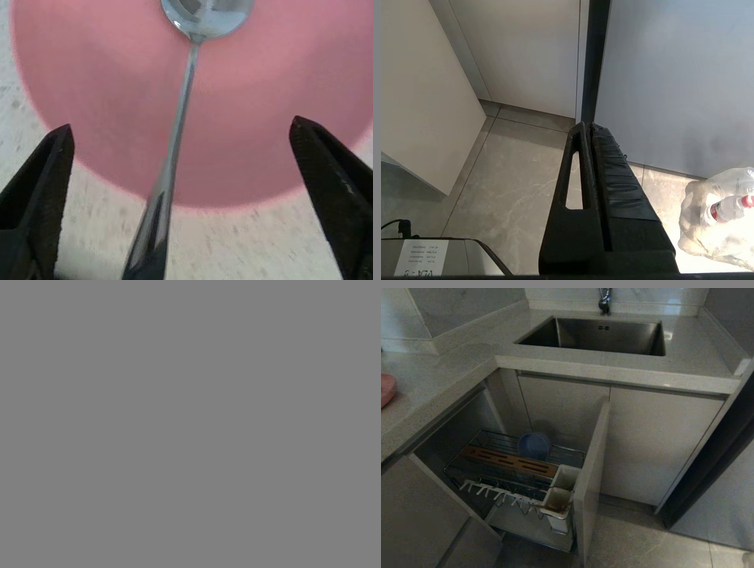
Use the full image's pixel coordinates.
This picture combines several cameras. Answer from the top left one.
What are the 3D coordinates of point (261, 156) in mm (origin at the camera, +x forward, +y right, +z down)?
(172, 39, 9)

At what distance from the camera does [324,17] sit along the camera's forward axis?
0.182 meters

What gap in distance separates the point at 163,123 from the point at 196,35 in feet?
0.167

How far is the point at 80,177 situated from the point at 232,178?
8.0 centimetres

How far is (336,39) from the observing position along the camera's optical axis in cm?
18.0

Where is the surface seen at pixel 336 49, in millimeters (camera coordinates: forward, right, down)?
(180, 80, -49)

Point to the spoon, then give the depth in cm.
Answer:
[206,9], 17.1 cm

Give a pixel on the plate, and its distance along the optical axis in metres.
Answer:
(302,82), 0.181 metres

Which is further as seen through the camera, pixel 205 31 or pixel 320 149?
pixel 205 31

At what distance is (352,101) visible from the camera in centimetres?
17.4

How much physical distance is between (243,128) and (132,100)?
6.2cm

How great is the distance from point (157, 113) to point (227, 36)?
58 millimetres

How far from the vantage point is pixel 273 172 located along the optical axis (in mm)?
167

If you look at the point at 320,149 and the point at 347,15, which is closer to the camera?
the point at 320,149

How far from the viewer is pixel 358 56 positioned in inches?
6.95

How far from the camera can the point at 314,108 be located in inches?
7.00

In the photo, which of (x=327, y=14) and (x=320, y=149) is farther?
(x=327, y=14)

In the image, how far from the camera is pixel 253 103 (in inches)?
7.03

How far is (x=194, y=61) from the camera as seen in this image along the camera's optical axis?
175mm
